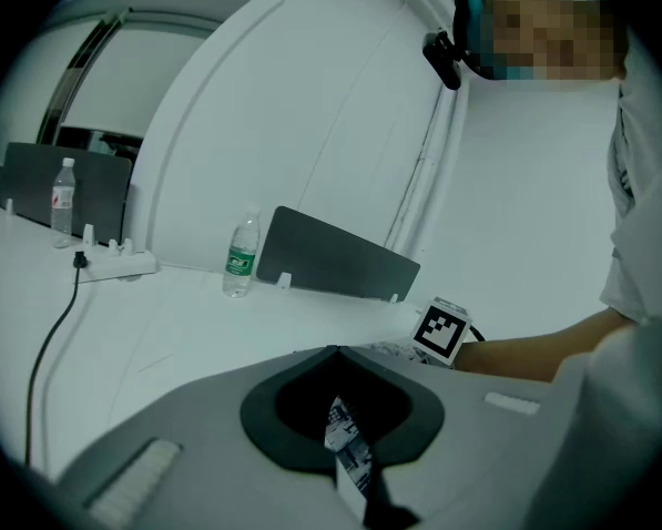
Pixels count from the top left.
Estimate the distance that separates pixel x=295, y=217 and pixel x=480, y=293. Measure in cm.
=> Straight line: 99.9 centimeters.
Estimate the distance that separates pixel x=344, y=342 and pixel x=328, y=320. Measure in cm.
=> Straight line: 9.0 centimeters.
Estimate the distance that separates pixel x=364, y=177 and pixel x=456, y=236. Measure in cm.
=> Straight line: 67.5 centimeters.
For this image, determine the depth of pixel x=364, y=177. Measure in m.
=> 0.678 meters, roughly.
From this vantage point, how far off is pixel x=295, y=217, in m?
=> That's 0.483 meters.
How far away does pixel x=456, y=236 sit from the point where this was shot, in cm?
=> Estimated at 86.3 centimeters.
